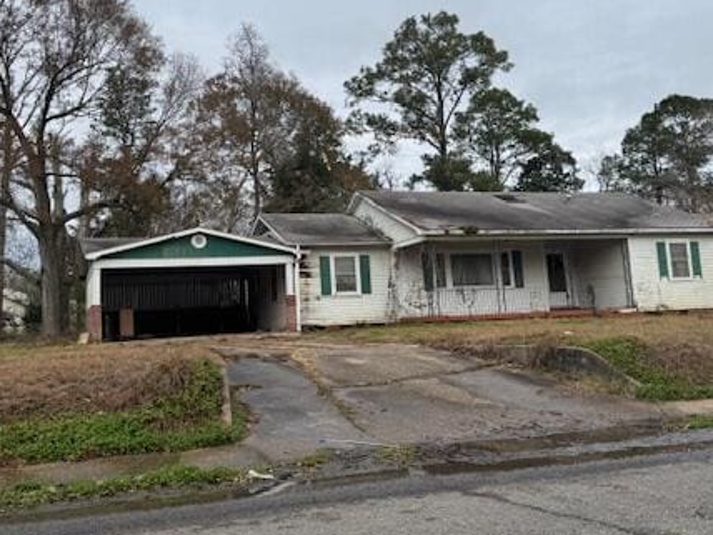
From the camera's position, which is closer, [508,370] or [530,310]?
[508,370]

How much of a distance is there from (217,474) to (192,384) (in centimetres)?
286

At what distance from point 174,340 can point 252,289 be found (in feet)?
26.5

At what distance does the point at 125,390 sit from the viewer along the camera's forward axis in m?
9.88

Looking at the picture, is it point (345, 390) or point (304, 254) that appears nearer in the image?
point (345, 390)

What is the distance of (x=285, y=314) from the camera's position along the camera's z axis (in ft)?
76.4

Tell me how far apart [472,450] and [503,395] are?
312 cm

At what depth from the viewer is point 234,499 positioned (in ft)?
22.1

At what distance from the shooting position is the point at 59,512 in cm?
645

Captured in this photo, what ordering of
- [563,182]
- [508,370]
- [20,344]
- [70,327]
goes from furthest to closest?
1. [563,182]
2. [70,327]
3. [20,344]
4. [508,370]

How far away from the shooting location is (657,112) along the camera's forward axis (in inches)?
2153

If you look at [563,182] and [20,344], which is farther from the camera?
[563,182]

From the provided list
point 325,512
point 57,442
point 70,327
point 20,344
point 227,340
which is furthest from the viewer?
point 70,327

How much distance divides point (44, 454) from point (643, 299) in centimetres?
2201

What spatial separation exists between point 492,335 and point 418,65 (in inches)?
1302

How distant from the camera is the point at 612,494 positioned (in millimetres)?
6572

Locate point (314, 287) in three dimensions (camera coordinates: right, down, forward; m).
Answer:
(-1.31, 0.61, 24.27)

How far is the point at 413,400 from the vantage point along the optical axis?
1114 cm

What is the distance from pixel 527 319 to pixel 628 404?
12.9 metres

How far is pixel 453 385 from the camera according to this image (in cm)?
1224

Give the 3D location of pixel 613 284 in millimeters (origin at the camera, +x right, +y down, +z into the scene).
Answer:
(8546, 533, 26850)

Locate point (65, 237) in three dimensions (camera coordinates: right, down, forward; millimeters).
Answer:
(-13448, -1380, 35902)

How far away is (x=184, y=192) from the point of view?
40.1m
